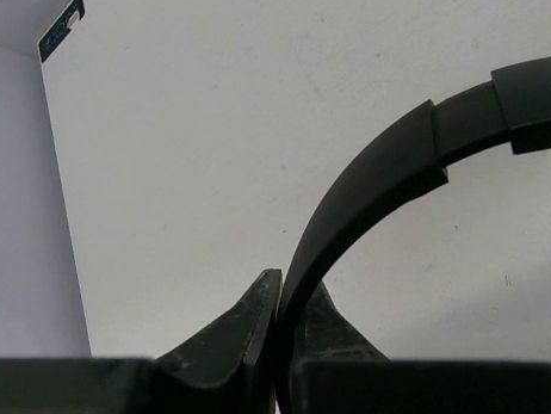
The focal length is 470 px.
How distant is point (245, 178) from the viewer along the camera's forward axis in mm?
411

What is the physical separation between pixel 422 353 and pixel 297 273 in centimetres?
23.5

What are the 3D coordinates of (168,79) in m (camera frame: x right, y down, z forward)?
(-0.107, -0.129, 0.488)

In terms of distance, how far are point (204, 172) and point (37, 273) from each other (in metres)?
0.27

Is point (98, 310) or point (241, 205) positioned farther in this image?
point (98, 310)

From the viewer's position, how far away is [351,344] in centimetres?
8.5

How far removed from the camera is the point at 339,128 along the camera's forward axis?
356mm

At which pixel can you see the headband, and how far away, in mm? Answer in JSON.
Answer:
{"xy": [389, 164], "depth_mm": 85}

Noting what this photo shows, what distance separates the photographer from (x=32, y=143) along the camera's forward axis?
2.081 feet

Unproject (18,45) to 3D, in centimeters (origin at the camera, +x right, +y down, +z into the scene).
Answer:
(-35.0, -21.9, 67.0)

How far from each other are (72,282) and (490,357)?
497 mm

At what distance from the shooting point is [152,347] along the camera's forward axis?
1.547 feet

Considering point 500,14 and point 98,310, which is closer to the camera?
point 500,14

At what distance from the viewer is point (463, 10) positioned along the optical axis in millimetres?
304

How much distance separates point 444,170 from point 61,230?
0.61m

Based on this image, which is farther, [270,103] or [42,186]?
[42,186]

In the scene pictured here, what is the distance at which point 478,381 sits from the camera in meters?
0.03

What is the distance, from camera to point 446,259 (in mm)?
295
